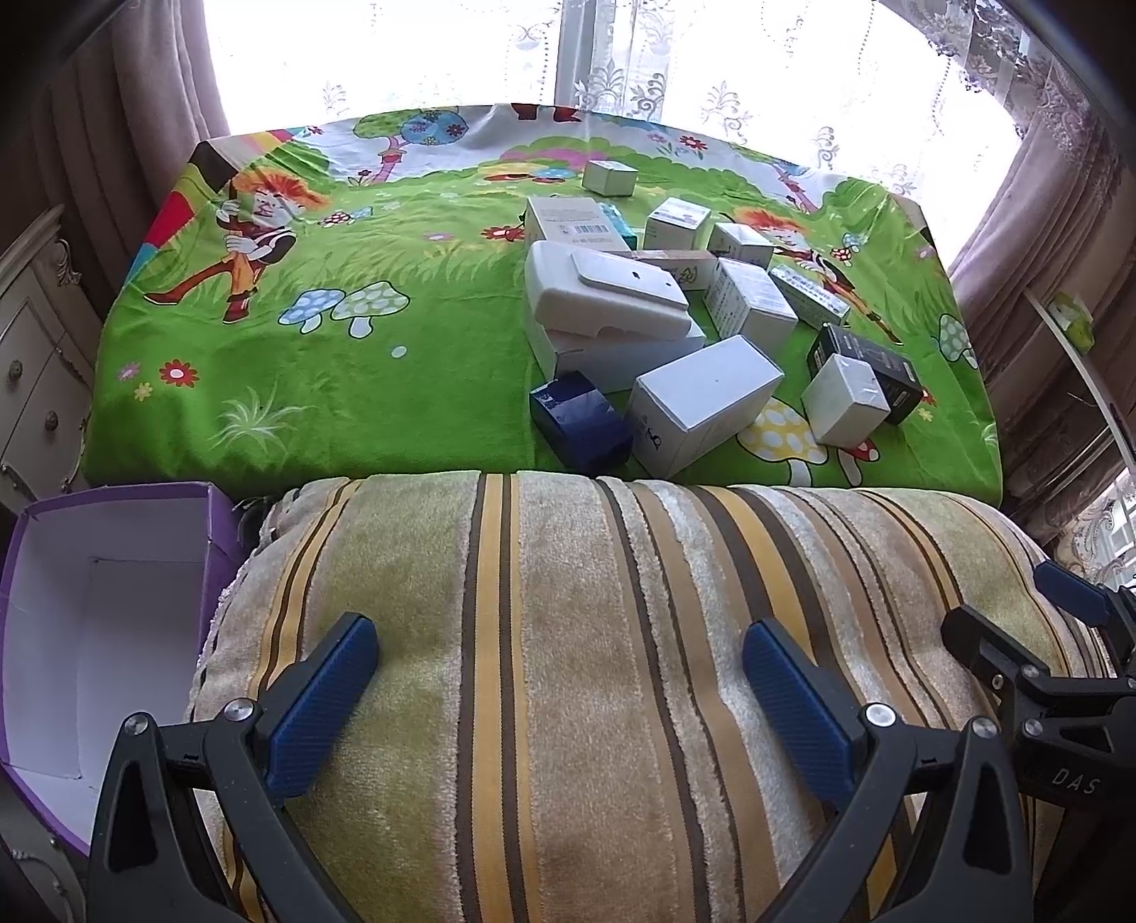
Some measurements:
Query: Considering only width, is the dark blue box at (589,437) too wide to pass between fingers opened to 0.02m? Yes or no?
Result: Yes.
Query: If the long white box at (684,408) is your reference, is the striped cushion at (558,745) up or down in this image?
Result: Down.
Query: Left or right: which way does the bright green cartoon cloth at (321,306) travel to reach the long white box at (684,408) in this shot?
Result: Right.
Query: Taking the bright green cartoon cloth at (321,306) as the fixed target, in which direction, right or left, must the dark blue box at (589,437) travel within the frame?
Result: Left.
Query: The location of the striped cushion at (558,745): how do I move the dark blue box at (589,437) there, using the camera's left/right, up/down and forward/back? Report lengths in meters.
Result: 0.014m to the left / 0.080m down / 0.109m back.
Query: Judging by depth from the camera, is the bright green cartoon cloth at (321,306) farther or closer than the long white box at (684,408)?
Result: Farther.
